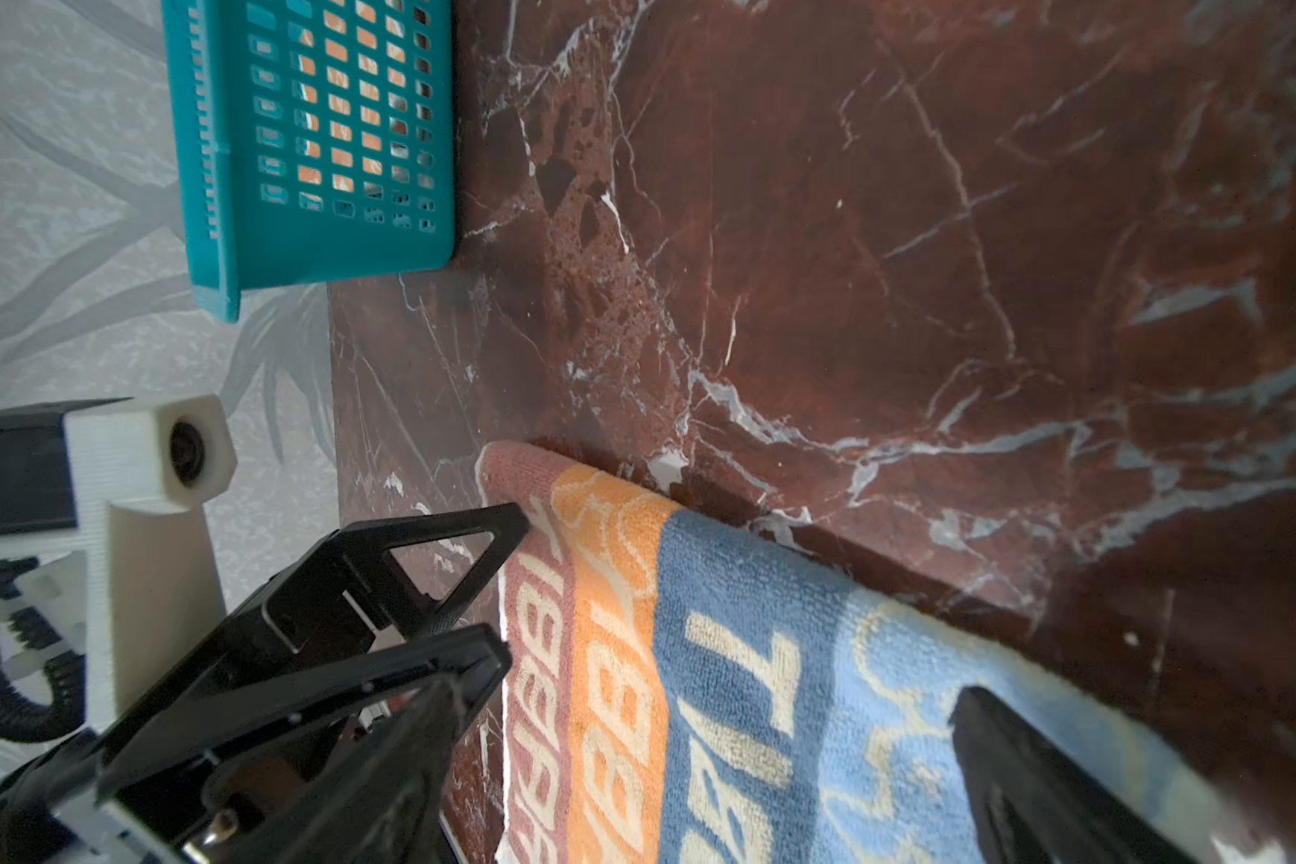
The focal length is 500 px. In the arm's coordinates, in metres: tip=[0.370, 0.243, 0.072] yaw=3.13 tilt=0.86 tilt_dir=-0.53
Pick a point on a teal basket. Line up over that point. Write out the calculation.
Teal basket: at (310, 57)
Where the gripper would land: (824, 619)
Offset right in the picture ≈ -0.217 m
Offset up in the picture ≈ 0.186 m
Picture right, in the arm's axes = (cos(yaw), sin(yaw)) = (cos(3.13), sin(3.13)) = (-1.000, 0.012)
Picture up, in the arm's axes = (-sin(yaw), cos(yaw)) = (-0.012, -1.000)
Move = offset right × picture right + offset up × picture up = -0.217 × (-1.000, 0.012) + 0.186 × (-0.012, -1.000) = (0.215, -0.189) m
New position = tip + move = (0.370, 0.243) + (0.215, -0.189) = (0.585, 0.054) m
Distance to move = √(0.215² + (-0.189)²) = 0.286 m
Lined up before moving (within 0.02 m)? 0.286 ≥ 0.02, so no
